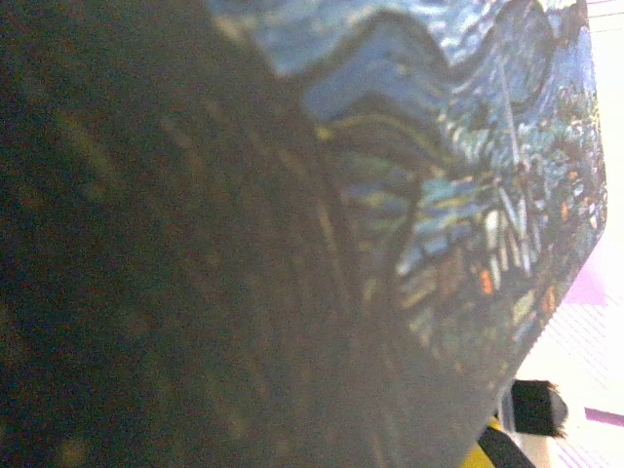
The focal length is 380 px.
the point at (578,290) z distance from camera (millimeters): 498
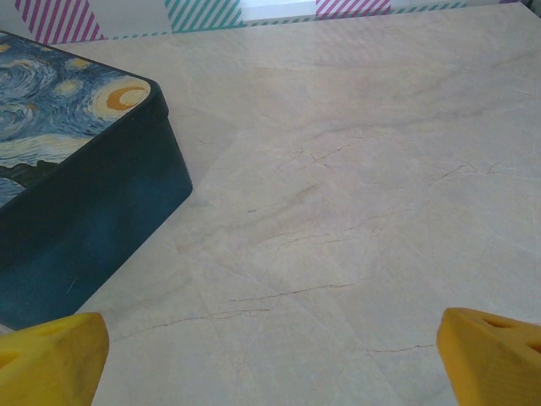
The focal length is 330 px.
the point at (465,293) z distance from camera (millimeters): 163
